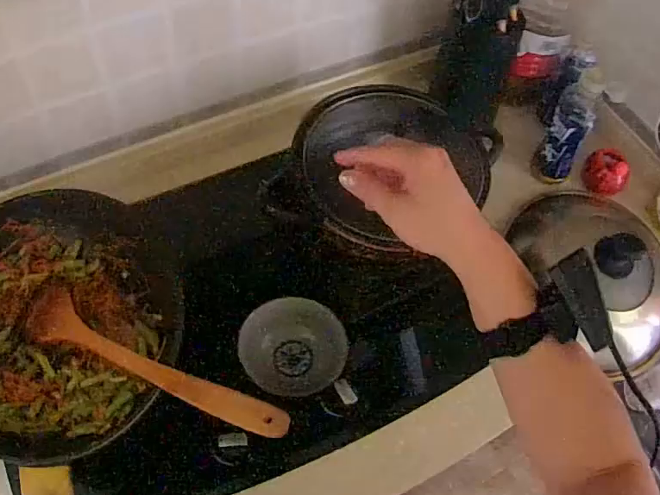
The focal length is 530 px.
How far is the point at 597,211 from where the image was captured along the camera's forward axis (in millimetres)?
752

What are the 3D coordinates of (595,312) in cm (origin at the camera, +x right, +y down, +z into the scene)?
(17.9, 5.2, 32.9)

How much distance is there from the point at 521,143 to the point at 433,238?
507 mm

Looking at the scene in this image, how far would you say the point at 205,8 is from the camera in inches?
23.98

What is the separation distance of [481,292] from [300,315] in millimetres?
276

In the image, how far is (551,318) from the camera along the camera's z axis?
0.340 meters

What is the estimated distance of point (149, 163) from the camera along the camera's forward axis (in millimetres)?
703

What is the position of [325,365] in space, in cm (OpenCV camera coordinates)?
(-0.4, 13.7, 60.2)

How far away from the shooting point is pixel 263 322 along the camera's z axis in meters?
0.598

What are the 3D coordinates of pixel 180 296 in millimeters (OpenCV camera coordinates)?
(-170, 60, 598)

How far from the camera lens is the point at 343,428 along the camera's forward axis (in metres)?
0.591

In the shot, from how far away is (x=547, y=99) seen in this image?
0.761 meters

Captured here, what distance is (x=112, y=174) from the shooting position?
0.689m

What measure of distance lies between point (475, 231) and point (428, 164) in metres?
0.058

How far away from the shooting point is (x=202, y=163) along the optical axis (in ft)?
2.296
